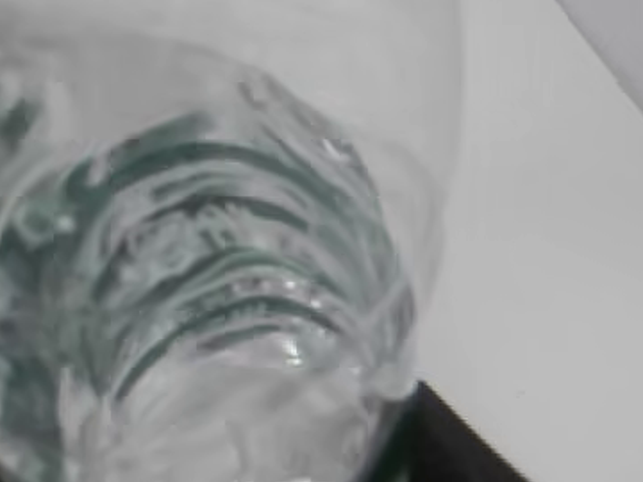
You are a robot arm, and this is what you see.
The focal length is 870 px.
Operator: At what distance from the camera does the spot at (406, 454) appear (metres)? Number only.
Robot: 0.105
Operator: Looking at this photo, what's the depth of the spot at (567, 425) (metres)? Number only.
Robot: 0.307
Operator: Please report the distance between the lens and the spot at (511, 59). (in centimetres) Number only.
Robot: 44.8
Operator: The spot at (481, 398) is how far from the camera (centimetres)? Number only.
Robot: 29.5
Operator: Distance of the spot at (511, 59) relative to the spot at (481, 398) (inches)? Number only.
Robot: 8.4
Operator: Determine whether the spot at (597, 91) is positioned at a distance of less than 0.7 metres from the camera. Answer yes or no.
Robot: yes
